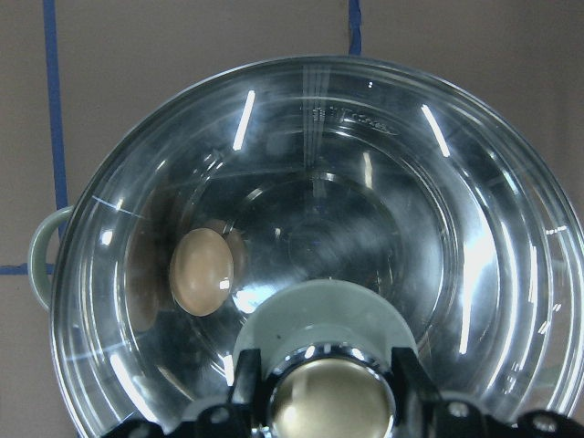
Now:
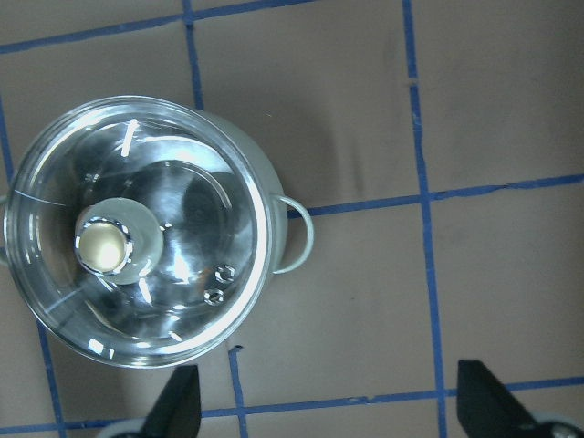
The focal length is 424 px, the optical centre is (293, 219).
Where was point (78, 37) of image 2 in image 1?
out of view
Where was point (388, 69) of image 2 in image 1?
out of view
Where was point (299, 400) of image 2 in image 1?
out of view
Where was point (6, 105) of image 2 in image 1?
[67, 58]
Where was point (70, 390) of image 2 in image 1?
out of view
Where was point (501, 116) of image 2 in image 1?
out of view
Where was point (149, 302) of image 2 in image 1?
hidden
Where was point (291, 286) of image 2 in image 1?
hidden
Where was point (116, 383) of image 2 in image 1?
out of view
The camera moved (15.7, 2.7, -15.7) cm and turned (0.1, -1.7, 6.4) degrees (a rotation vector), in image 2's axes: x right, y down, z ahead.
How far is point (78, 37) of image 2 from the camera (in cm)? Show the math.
Same point in image 1: out of view, so can't triangulate
Depth by eye ≈ 48.8 cm
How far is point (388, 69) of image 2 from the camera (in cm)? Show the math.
Same point in image 1: out of view, so can't triangulate
Depth by eye ≈ 46.9 cm
